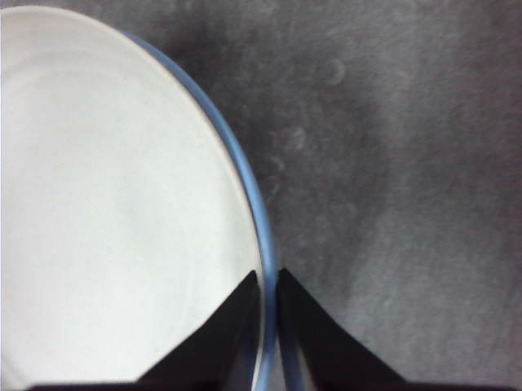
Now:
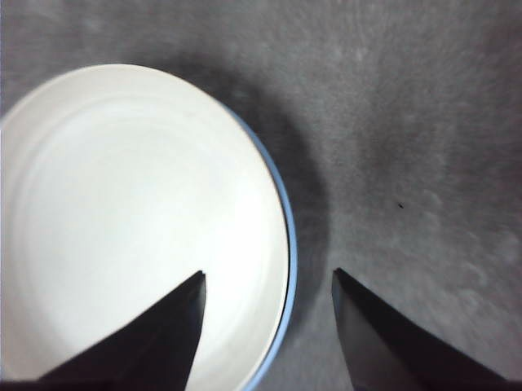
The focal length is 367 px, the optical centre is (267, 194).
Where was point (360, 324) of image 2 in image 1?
on the gripper
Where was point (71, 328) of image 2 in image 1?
out of view
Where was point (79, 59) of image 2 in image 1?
out of view
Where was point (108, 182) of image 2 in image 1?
out of view
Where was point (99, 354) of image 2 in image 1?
on the gripper
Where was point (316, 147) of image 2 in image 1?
hidden
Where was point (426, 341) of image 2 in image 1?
on the gripper
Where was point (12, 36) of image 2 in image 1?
out of view
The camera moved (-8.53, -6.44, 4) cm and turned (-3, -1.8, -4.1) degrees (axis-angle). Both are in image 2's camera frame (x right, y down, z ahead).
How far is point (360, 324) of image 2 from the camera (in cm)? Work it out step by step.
Same point in image 1: it moves with the camera, so can't triangulate
Depth ≈ 9.3 cm
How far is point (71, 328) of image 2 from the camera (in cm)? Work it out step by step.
Same point in image 1: out of view, so can't triangulate
Depth ≈ 24.0 cm
